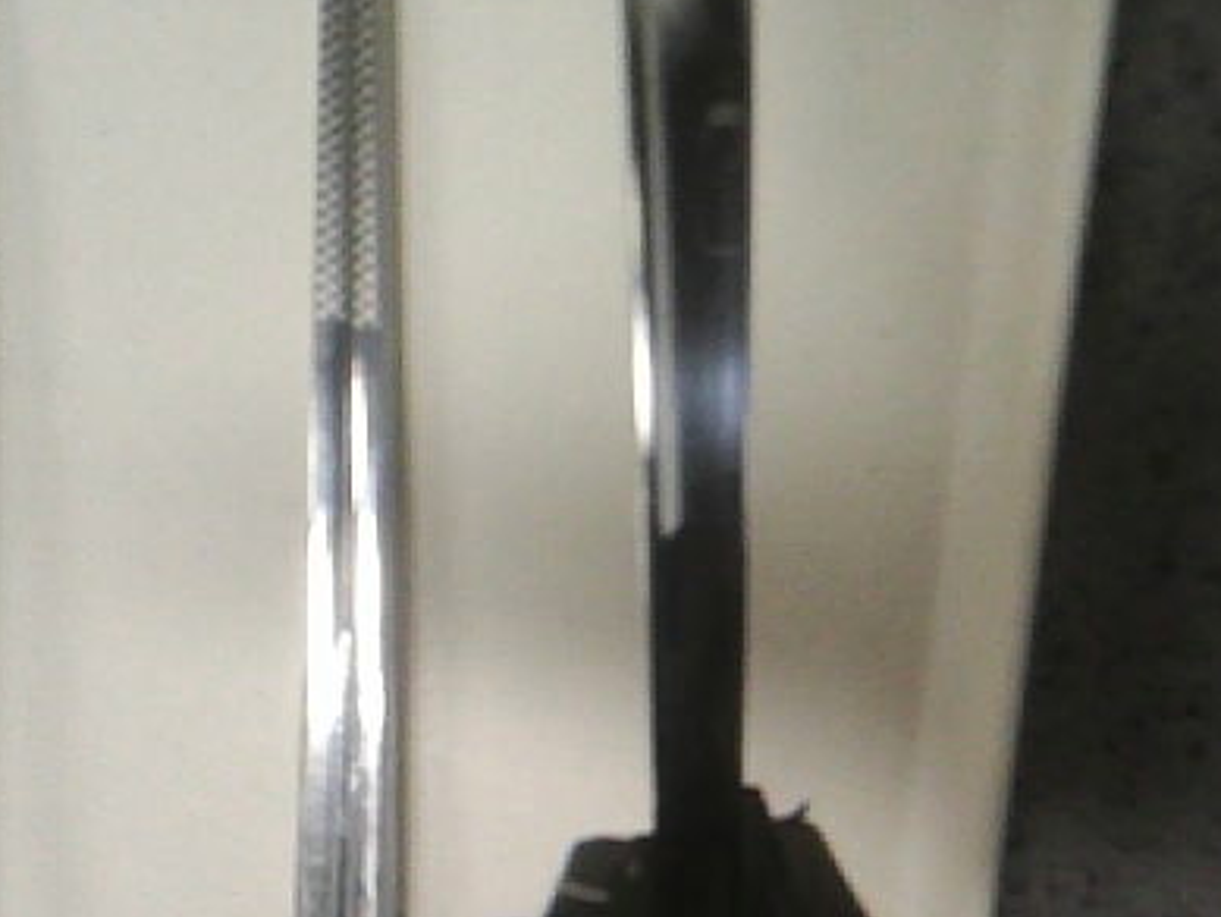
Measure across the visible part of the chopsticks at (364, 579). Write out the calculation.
Physical size ≈ 1.1 cm
Edge pixels: (309, 579), (406, 580)
Apparent size = √((406 - 309)² + (580 - 579)²) = 97 px
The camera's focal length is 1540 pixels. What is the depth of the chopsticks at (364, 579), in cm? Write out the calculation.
Distance from the camera = focal length · physical size / apparent size = 1540 · 1.1 / 97 = 17.5 cm
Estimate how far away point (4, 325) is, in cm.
17.7
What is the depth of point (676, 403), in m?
0.12
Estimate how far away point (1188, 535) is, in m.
0.18
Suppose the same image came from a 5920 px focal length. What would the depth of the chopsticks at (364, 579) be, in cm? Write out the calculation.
Distance from the camera = focal length · physical size / apparent size = 5920 · 1.1 / 97 = 67.1 cm
